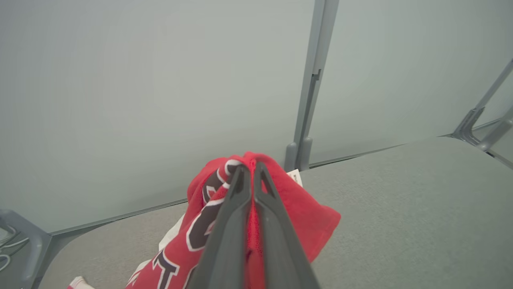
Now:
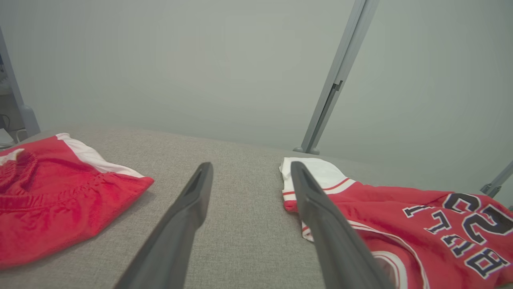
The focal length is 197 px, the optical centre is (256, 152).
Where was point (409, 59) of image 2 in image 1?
[387, 21]
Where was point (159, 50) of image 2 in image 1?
[111, 111]
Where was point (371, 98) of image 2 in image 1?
[353, 73]
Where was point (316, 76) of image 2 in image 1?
[292, 74]
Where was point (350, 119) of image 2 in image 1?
[336, 100]
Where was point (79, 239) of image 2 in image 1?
out of view
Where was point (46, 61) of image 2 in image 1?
out of view
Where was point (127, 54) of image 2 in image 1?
[78, 128]
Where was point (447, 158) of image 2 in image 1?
[433, 100]
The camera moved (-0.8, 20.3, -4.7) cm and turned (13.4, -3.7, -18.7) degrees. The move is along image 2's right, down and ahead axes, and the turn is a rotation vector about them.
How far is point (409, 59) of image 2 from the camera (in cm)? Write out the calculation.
Same point in image 1: (387, 21)
Lens distortion: small
Corrected for the turn = (387, 21) rotated by (-13.4, 3.7, 18.7) degrees = (419, 120)
Shift in y = 120 - 59 = 61 px
Pixels from centre = 120 - 152 = -32 px
Depth = (focal length * move down - pixels from centre * move ahead) / shift = (197 * 20.3 - (-32) * (-4.7)) / 61 = (3999.1 - 150.4) / 61 = 3848.7 / 61 = 63.1 cm
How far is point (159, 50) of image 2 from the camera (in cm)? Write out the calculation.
Same point in image 1: (111, 111)
Lens distortion: small
Corrected for the turn = (111, 111) rotated by (-13.4, 3.7, 18.7) degrees = (147, 119)
Shift in y = 119 - 50 = 69 px
Pixels from centre = 119 - 152 = -33 px
Depth = (focal length * move down - pixels from centre * move ahead) / shift = (197 * 20.3 - (-33) * (-4.7)) / 69 = (3999.1 - 155.1) / 69 = 3844 / 69 = 55.7 cm
